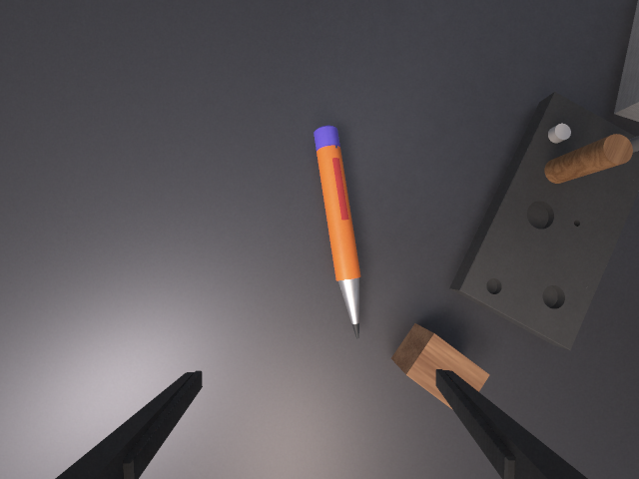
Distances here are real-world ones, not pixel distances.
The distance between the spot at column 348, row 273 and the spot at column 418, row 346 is 2.5 inches.
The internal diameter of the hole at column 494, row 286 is 0.4 inches.
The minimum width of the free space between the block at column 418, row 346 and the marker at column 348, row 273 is 1.2 inches.
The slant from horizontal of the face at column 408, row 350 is 90°.
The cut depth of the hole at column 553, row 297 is 0.2 inches.
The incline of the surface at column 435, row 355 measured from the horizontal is 0°.
